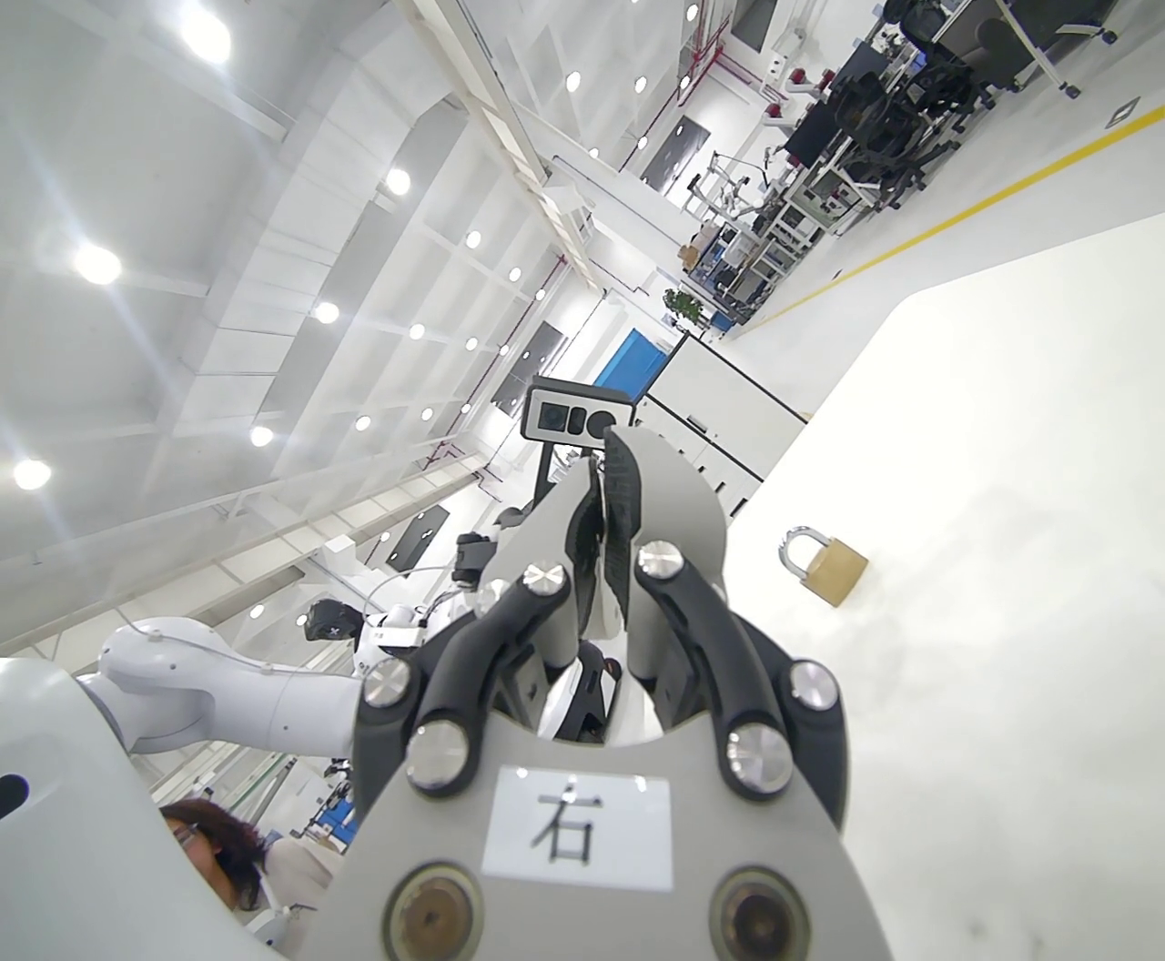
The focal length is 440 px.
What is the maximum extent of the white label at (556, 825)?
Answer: 2 cm.
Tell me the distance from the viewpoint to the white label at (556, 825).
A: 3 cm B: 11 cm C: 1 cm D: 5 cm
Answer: D
